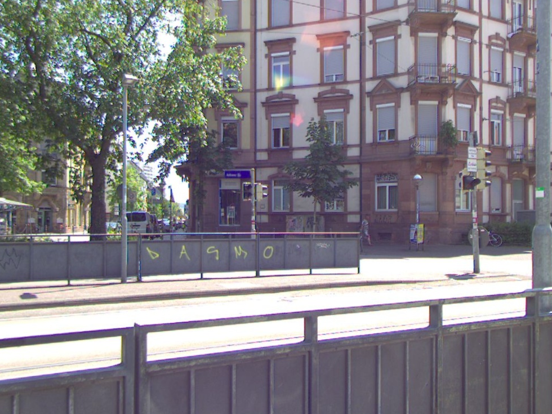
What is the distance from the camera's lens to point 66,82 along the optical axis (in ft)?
64.3

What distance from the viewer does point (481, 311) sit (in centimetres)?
877

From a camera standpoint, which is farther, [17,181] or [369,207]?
[17,181]

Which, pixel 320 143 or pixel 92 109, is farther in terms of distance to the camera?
pixel 320 143

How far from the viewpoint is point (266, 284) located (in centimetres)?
1103

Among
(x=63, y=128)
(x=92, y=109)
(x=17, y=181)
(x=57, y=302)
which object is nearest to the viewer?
(x=57, y=302)

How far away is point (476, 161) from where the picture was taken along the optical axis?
50.7ft

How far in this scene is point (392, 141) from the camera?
30669 mm

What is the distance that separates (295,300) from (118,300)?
302 cm

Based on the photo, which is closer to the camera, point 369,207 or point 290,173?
point 369,207

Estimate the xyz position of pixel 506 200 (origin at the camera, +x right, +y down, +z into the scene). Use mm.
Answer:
(13760, -345, 33328)

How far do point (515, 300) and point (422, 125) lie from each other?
863 inches

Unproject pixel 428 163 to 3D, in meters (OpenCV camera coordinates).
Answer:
(8.29, -2.27, 30.32)

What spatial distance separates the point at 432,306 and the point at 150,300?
473 cm

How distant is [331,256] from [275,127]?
23.9 metres

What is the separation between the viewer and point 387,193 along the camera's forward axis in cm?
3151

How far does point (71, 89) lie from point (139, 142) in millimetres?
2920

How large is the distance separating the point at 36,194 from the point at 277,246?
56819mm

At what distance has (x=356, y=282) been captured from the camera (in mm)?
12029

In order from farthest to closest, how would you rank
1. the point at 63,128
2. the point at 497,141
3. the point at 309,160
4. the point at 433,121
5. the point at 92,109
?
the point at 497,141
the point at 433,121
the point at 309,160
the point at 92,109
the point at 63,128

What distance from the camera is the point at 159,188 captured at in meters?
32.0

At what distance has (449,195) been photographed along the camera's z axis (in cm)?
3060

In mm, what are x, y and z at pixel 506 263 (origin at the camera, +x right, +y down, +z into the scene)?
(7136, 1683, 17328)
